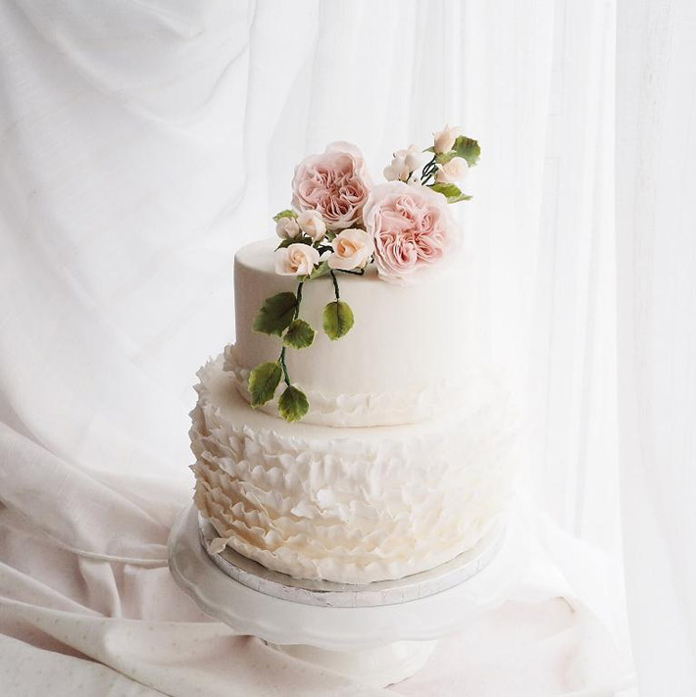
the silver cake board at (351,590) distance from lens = 41.2 inches
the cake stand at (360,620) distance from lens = 40.8 inches
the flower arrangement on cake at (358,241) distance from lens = 39.3 inches
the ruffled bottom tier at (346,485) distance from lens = 40.1 inches
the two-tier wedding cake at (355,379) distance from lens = 41.0 inches
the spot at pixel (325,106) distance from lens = 53.3 inches
